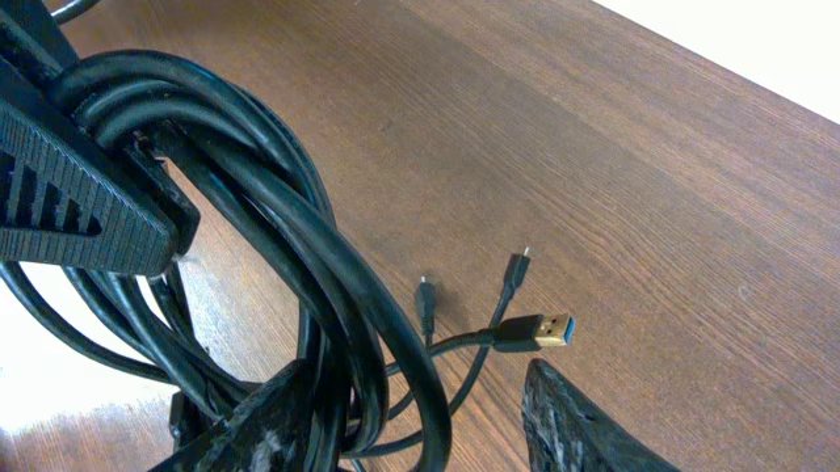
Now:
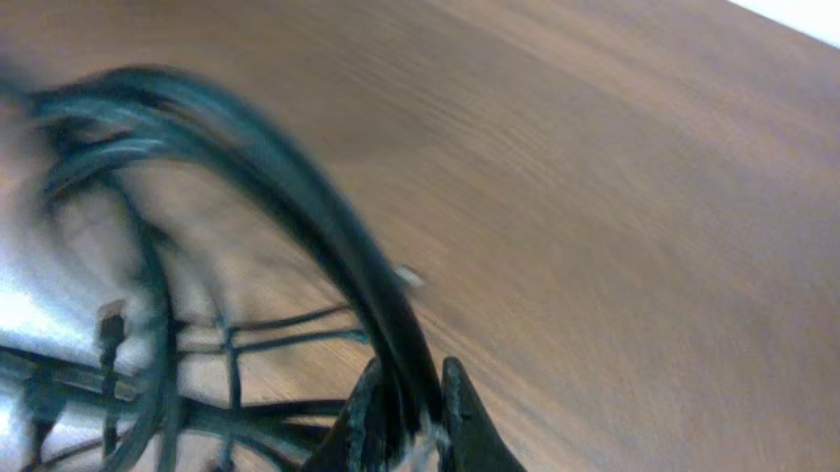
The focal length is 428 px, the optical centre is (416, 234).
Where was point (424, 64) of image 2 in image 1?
[553, 161]
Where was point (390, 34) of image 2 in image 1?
[525, 130]
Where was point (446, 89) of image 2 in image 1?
[571, 187]
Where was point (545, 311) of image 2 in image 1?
[642, 425]
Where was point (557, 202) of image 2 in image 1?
[669, 316]
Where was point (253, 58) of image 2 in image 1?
[402, 133]
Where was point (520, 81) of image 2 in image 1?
[645, 191]
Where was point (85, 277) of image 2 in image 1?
[232, 293]
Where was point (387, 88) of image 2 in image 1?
[516, 177]
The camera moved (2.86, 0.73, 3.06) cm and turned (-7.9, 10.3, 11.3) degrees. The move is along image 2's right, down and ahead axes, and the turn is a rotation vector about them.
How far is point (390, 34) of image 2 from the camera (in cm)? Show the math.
Match in image 1: (525, 130)
Lens distortion: small
Corrected for the turn = (525, 130) rotated by (7.9, -10.3, -11.3) degrees = (421, 56)
Parallax in x = 421 - 390 = 31 px
Pixels from centre = 421 - 416 = 5 px
Depth = (focal length * move right - pixels from centre * move ahead) / parallax = (428 * 2.86 - 5 * 3.06) / 31 = (1224.08 - 15.3) / 31 = 1208.78 / 31 = 39.0 cm
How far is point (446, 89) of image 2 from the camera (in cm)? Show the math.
Match in image 1: (571, 187)
Lens distortion: small
Corrected for the turn = (571, 187) rotated by (7.9, -10.3, -11.3) degrees = (474, 108)
Parallax in x = 474 - 446 = 28 px
Pixels from centre = 474 - 416 = 58 px
Depth = (focal length * move right - pixels from centre * move ahead) / parallax = (428 * 2.86 - 58 * 3.06) / 28 = (1224.08 - 177.48) / 28 = 1046.6 / 28 = 37.4 cm
